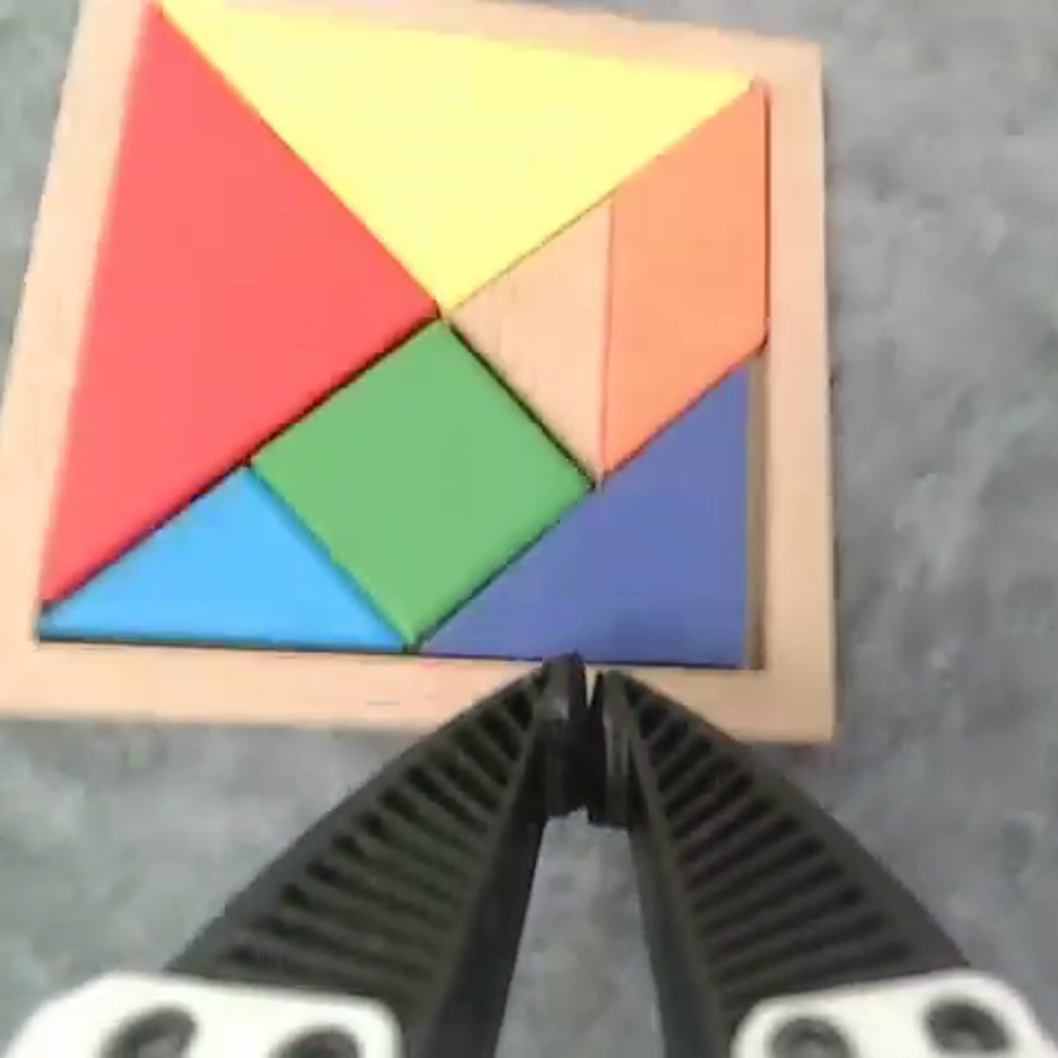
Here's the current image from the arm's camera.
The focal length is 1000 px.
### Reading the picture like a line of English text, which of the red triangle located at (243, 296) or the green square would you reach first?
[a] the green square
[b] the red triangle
b

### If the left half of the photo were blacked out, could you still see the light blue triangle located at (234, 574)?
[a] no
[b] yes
a

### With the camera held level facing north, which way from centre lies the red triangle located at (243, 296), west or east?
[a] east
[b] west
b

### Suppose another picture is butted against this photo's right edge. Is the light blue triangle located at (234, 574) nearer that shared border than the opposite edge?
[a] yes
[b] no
b

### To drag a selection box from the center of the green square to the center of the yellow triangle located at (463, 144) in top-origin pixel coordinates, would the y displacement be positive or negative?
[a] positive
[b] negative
b

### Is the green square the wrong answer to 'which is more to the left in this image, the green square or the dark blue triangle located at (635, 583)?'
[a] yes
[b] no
b

